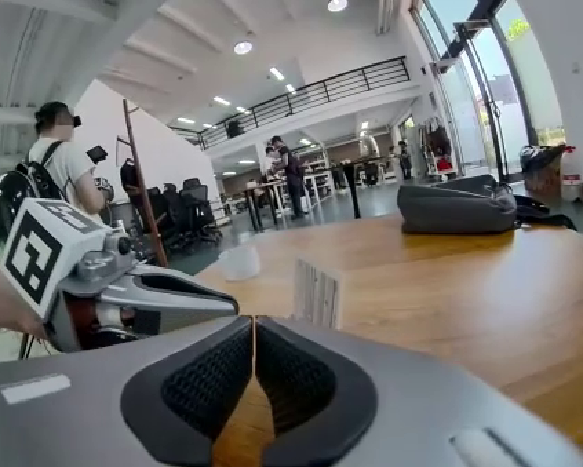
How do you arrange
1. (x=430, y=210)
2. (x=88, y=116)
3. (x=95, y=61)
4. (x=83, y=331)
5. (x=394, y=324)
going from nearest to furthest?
1. (x=83, y=331)
2. (x=394, y=324)
3. (x=430, y=210)
4. (x=95, y=61)
5. (x=88, y=116)

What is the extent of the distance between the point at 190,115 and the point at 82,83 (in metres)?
4.954

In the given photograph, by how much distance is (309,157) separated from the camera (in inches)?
242.11

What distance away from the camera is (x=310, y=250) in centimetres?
64.7

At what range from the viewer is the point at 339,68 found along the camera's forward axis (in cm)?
509.5

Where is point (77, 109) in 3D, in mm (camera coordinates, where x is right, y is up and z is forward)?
(-2941, 1713, 1670)

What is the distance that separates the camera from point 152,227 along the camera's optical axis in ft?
3.353

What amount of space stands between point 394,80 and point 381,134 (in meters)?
1.813

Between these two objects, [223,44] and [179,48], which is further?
[223,44]

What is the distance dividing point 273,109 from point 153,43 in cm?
389.5

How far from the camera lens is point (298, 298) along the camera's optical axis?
226 millimetres

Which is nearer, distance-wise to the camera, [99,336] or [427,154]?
[99,336]

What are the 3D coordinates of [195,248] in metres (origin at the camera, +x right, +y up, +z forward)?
(-1.518, -0.264, 3.076)

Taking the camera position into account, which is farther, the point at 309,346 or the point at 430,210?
the point at 430,210

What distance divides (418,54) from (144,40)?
672.7 cm

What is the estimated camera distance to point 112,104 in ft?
7.654

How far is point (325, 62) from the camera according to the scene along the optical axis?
16.549ft

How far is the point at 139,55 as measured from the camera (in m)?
3.191

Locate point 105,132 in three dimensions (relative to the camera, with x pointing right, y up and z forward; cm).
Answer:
(-280.9, 151.8, 218.2)

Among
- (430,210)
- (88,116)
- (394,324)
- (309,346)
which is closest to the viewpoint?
(309,346)

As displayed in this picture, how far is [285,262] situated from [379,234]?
0.991ft

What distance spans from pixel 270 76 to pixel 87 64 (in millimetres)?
5439

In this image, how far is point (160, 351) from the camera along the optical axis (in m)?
0.061
